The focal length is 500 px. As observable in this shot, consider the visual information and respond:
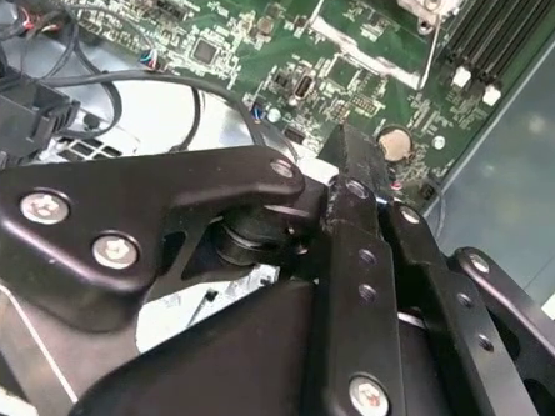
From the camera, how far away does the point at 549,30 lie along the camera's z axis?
0.261m

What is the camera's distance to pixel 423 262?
10.8 cm

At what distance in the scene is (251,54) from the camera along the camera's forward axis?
0.932 feet

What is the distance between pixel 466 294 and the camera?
3.92 inches

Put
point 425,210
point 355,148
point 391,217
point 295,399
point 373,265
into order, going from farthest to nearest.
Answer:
1. point 425,210
2. point 355,148
3. point 391,217
4. point 373,265
5. point 295,399

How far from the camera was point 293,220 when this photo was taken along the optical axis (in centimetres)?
11.4

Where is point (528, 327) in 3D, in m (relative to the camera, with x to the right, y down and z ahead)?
(0.055, 0.026, 0.105)

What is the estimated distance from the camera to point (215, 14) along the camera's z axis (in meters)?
0.276

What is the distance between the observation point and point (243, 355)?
0.072 meters

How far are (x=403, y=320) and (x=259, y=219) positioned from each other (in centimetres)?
3.8

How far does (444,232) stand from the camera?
0.921 feet

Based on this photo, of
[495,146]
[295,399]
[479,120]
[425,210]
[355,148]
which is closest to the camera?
[295,399]

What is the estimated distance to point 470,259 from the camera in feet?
0.396

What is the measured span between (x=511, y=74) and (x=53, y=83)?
25.9 centimetres

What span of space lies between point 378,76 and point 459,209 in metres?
0.090

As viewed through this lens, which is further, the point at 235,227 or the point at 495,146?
the point at 495,146

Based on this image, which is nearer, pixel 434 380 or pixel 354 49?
pixel 434 380

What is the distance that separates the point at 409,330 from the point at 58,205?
0.064 m

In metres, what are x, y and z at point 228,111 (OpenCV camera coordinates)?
(-0.031, -0.061, 0.315)

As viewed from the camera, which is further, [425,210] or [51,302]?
[425,210]

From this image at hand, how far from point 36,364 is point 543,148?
0.752ft

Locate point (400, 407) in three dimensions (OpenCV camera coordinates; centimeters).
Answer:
(1.6, 2.7, 6.6)

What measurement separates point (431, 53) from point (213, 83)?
127 mm
